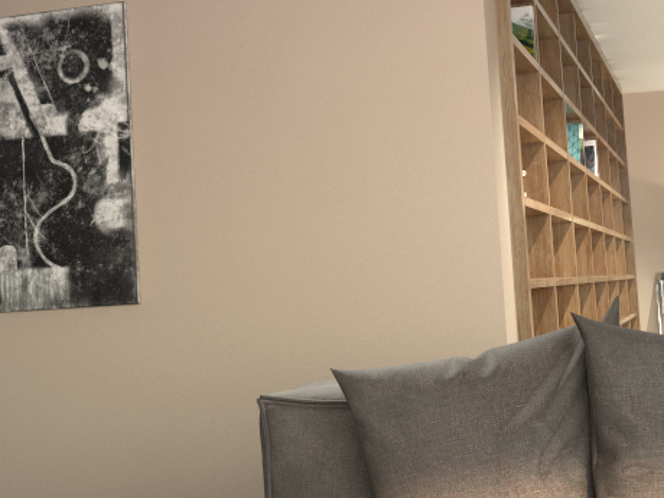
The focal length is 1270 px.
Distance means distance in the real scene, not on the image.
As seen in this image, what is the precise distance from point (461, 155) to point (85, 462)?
1862mm

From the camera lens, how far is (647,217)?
11.3 m

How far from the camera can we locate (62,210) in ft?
16.2

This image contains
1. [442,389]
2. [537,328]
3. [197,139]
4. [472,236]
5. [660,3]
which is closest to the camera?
[442,389]

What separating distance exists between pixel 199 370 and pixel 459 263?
1070 mm

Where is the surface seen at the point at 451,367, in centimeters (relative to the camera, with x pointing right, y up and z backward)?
(19, -19, -200)

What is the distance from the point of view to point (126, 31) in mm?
4888

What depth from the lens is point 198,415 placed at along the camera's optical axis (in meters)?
4.79

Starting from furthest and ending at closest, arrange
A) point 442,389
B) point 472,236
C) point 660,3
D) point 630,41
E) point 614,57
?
point 614,57, point 630,41, point 660,3, point 472,236, point 442,389

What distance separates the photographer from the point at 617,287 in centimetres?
914

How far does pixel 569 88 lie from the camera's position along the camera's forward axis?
7435 mm

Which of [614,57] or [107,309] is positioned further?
[614,57]

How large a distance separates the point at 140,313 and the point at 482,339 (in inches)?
52.0

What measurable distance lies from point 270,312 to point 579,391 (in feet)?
9.41

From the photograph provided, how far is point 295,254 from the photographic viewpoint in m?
4.69

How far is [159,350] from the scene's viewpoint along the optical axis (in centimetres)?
484

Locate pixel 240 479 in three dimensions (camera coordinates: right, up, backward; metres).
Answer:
(-0.34, -0.85, -4.74)

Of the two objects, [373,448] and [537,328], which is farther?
[537,328]

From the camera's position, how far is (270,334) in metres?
4.71

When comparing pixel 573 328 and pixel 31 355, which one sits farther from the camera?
pixel 31 355

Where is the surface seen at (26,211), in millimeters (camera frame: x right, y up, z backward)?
(-1192, 148, -4990)

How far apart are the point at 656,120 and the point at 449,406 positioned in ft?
32.5

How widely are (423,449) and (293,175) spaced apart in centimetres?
284
